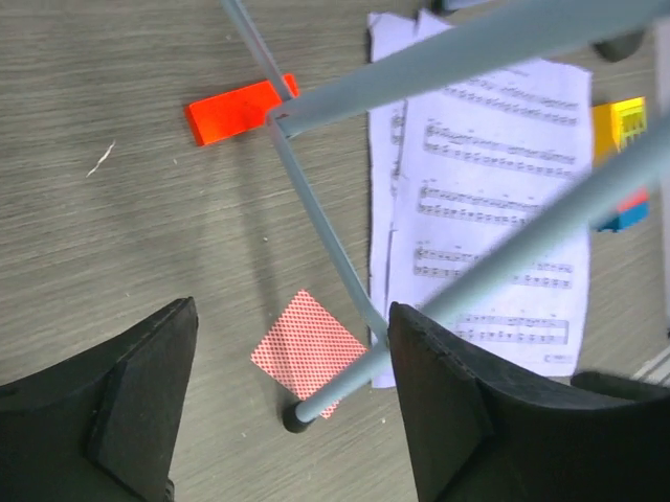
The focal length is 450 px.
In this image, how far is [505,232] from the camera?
0.419m

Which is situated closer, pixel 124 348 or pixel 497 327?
pixel 124 348

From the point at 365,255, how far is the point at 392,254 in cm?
2.4

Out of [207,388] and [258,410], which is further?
[258,410]

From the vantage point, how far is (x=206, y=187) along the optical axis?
0.283 meters

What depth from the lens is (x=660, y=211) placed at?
25.11 inches

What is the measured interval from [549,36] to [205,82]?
0.683ft

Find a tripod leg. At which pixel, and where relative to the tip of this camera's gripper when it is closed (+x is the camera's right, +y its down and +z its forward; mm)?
[441, 303], offset (56, 2, 30)

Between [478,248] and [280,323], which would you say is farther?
[478,248]

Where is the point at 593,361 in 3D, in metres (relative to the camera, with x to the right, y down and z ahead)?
(0.309, 0.133, 0.568)

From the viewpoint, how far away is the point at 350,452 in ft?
1.196

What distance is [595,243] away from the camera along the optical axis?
551 mm

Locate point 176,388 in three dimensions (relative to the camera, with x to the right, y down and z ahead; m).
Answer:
(-0.044, 0.038, 0.121)

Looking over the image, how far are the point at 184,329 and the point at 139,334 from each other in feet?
0.089

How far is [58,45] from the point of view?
0.759ft

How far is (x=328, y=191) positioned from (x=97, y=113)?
0.530 ft

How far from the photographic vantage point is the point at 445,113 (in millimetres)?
394

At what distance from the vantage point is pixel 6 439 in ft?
0.164
